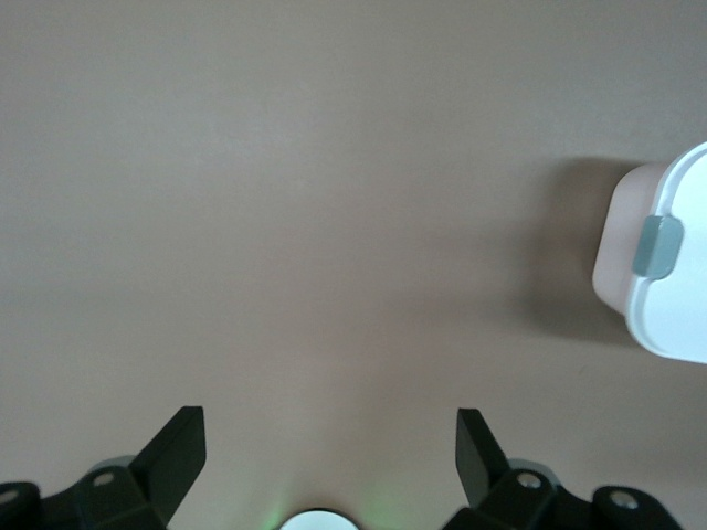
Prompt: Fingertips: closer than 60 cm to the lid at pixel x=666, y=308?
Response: yes

